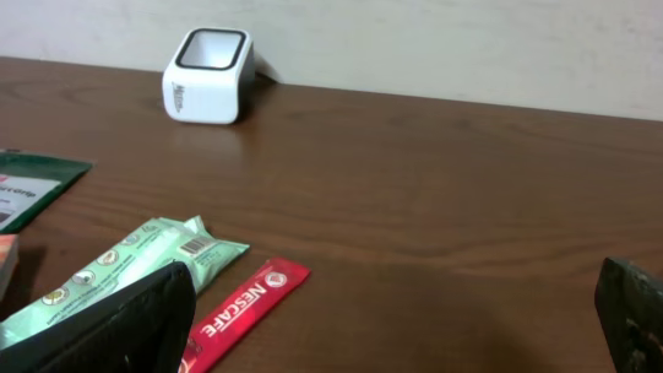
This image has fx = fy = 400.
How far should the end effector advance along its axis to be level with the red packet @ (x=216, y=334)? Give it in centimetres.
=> 10 centimetres
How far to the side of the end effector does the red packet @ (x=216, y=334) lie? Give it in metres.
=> 0.11 metres left
